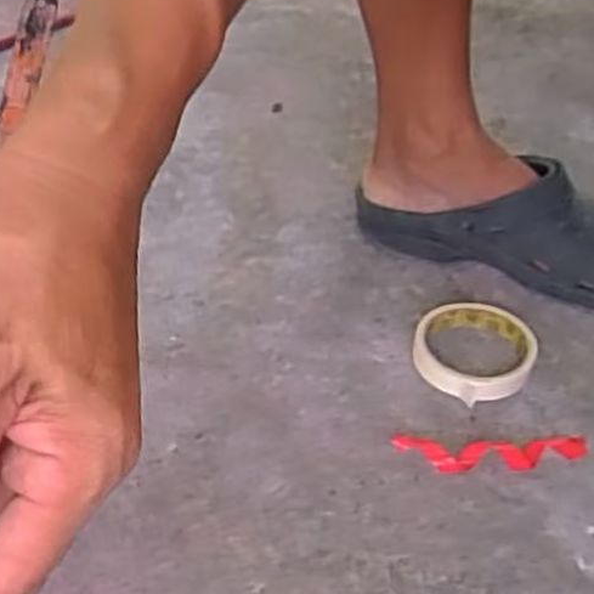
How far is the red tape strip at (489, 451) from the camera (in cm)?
63.0
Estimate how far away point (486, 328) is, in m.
0.685
